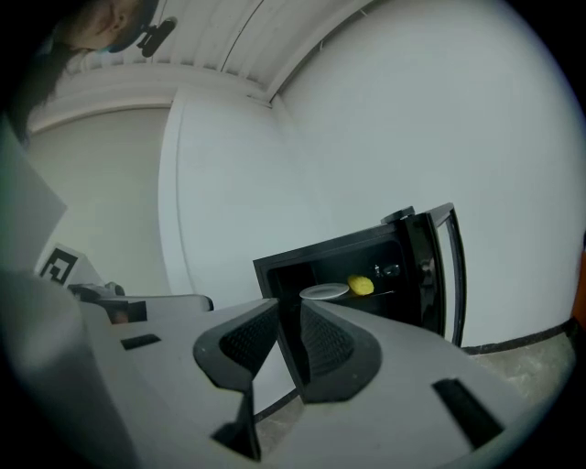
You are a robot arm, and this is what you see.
| camera-to-pixel (361, 295) distance | 33.3 cm. |
| depth to pixel (268, 135) | 109.1 cm. |
| pixel (361, 295) → pixel (302, 116) length | 135.8 cm. |
| camera-nearest of pixel (232, 131) and pixel (360, 240) | Pixel (360, 240). |
| camera-to-pixel (272, 273) distance | 36.3 cm. |
| depth reading for pixel (302, 116) | 100.2 cm. |
